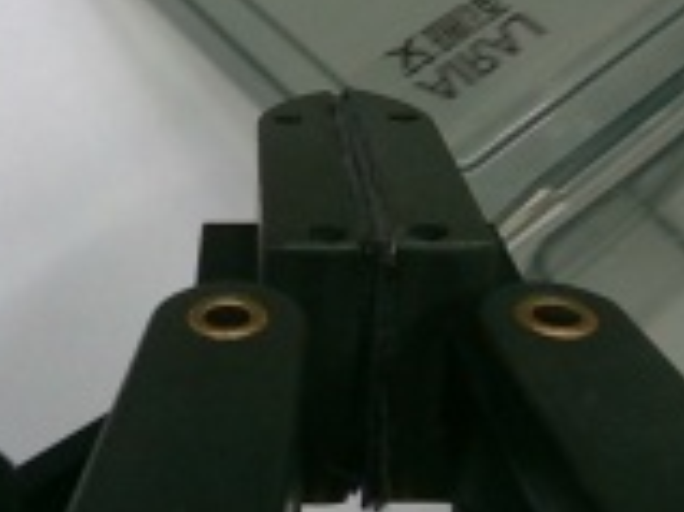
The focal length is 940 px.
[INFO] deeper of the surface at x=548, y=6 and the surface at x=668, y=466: The surface at x=548, y=6.
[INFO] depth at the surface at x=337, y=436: 9.1 cm.
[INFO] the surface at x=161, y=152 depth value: 17.0 cm.
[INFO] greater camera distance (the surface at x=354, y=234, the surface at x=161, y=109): The surface at x=161, y=109.
